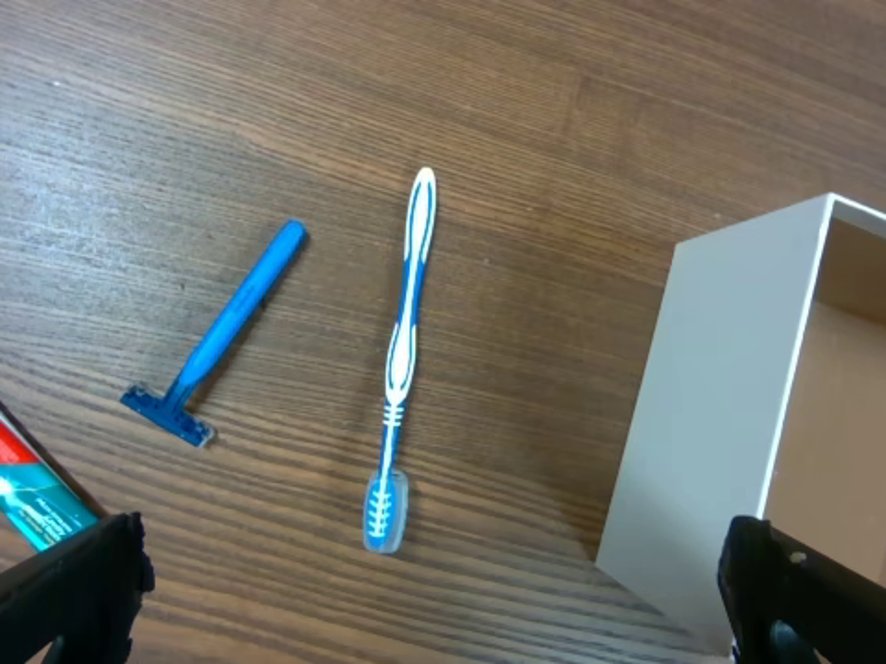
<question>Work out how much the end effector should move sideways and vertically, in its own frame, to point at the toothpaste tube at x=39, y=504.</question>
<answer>left: 0.167 meters and down: 0.103 meters</answer>
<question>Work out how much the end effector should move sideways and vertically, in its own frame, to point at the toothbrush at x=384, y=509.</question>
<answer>left: 0.023 meters and down: 0.120 meters</answer>
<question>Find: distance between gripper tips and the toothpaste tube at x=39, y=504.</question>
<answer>about 0.232 meters</answer>
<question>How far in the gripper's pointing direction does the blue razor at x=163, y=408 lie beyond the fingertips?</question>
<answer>about 0.152 meters</answer>
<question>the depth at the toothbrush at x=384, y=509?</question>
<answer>about 0.274 meters</answer>
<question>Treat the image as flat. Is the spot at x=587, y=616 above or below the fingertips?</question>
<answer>below</answer>
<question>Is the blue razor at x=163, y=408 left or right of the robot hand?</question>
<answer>left</answer>
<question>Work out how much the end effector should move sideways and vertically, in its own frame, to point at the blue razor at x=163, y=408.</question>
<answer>left: 0.120 meters and down: 0.074 meters</answer>
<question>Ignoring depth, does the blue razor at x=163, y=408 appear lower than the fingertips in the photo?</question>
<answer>no</answer>
